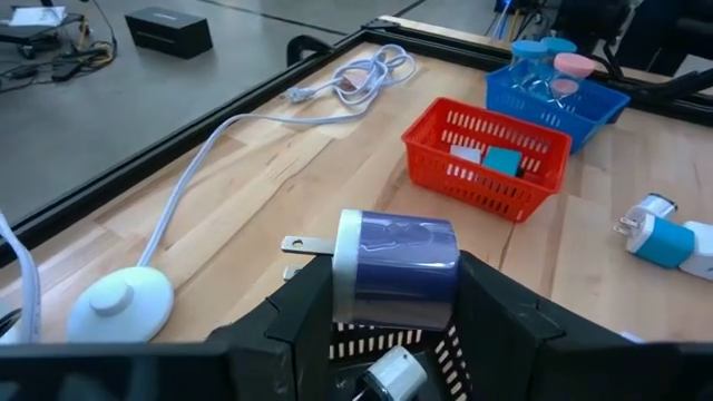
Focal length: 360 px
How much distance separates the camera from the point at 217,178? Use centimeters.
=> about 38.2 cm
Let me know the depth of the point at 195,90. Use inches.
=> about 87.8 in
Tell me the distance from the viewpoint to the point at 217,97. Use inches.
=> about 86.0 in
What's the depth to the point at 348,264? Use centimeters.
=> about 9.2 cm
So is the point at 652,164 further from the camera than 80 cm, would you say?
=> no
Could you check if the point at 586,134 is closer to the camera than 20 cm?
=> no
